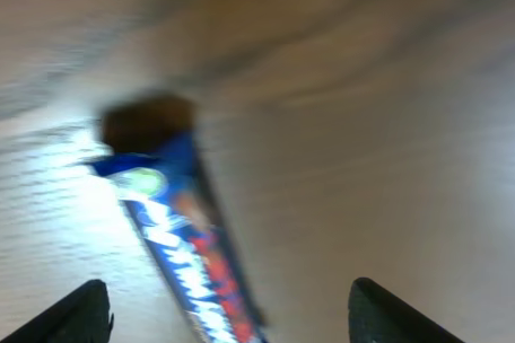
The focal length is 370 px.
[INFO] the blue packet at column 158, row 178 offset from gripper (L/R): 2.3 centimetres left
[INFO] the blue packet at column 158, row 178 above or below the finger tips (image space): above
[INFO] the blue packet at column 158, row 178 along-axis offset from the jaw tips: 4.3 centimetres
